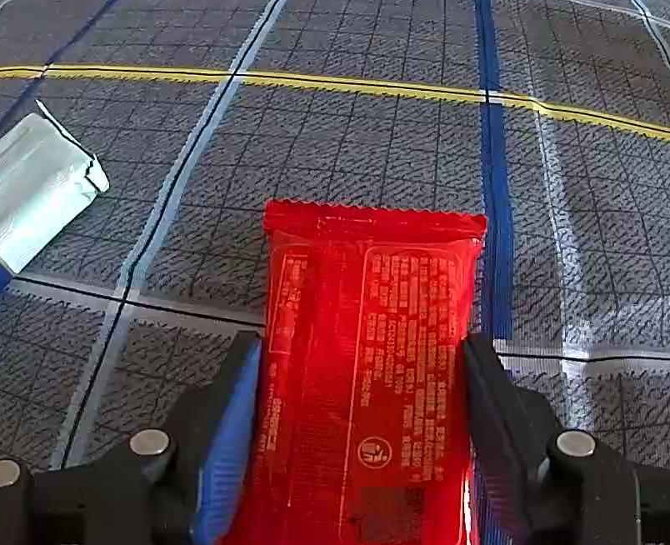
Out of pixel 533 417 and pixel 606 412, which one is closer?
pixel 533 417

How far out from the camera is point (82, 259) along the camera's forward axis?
0.149 meters

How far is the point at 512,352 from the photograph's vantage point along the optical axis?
0.127 m

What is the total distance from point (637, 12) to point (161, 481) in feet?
1.043

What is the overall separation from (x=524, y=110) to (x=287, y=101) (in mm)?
92

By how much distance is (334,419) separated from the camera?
0.106 metres

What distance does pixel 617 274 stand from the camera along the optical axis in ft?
0.454

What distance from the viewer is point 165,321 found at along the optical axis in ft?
0.450

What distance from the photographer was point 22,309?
0.456ft

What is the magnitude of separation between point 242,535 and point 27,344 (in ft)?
0.287

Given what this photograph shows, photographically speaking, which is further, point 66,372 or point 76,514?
point 66,372

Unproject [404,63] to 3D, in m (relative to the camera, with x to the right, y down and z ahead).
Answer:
(0.029, -0.086, 0.199)

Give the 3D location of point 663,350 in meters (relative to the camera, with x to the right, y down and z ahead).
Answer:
(0.092, 0.025, 0.123)

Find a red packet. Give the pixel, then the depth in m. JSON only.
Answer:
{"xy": [368, 401], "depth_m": 0.108}

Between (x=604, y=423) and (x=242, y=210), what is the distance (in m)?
0.121

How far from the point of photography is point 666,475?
6.9 centimetres

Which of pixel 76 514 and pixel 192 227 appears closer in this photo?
pixel 76 514

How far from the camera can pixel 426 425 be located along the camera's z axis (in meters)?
0.104
